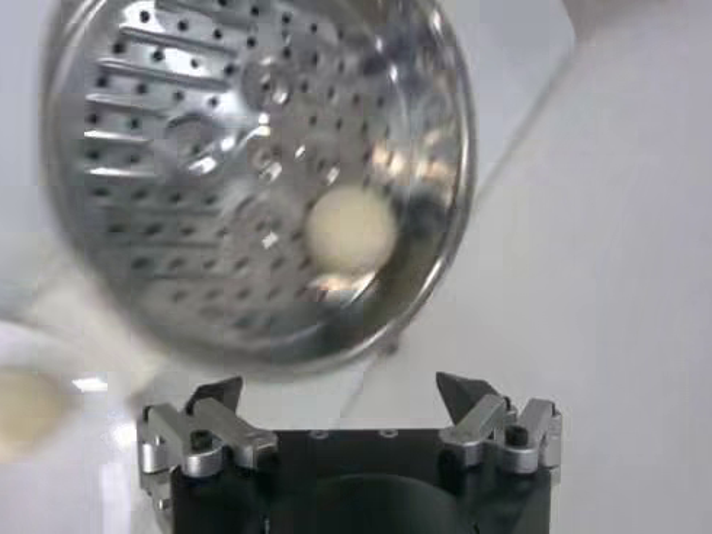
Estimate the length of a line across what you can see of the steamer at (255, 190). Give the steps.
True size: about 28.6 cm
Endpoints: (48, 190), (472, 190)
Size in pixels = 472 - 48 = 424 px
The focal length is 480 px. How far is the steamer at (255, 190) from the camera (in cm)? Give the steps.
Distance from the camera = focal length * true size / size in pixels = 480 * 28.6 / 424 = 32.4 cm
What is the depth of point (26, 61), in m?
0.38
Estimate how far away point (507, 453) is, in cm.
15.1
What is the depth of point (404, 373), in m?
0.58
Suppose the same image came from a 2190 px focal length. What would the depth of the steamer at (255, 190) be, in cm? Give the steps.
Distance from the camera = focal length * true size / size in pixels = 2190 * 28.6 / 424 = 147.7 cm
